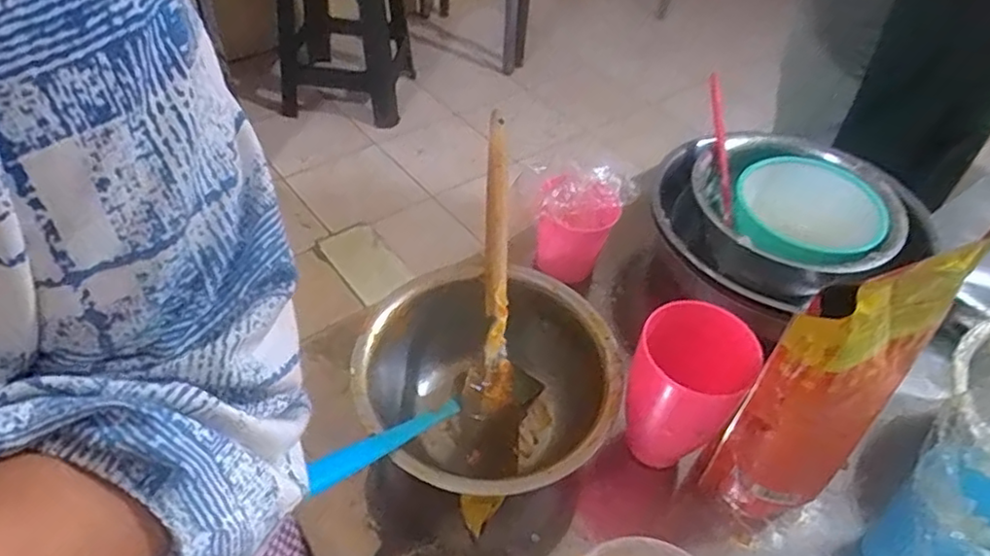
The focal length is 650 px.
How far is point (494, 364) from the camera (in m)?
0.521
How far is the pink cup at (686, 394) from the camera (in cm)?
49.2
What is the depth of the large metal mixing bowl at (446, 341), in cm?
50.3
